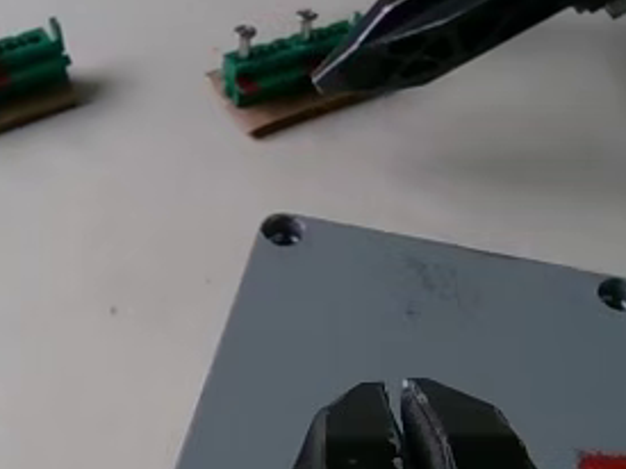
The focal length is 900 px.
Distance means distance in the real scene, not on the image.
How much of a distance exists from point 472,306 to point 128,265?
0.357ft

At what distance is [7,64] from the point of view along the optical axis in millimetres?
264

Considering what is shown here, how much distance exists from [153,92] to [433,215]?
0.315ft

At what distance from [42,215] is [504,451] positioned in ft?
0.639

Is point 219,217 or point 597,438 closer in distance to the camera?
point 597,438

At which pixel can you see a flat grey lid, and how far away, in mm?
[426,331], 153 mm

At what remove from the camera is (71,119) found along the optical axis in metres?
0.272

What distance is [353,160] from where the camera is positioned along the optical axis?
26.5 centimetres

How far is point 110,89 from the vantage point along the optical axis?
28.2cm

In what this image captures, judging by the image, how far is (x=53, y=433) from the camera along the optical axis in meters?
0.199

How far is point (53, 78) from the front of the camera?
0.902 ft

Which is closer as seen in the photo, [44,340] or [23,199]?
[44,340]

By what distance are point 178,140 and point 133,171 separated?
1.8cm

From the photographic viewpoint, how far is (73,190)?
252 millimetres

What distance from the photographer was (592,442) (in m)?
0.138

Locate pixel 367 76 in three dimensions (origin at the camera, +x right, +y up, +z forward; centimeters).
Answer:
(1.5, 4.2, 24.6)

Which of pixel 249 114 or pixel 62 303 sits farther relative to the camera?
pixel 249 114

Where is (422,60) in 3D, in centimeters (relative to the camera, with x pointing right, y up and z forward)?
(2.9, 4.5, 24.2)
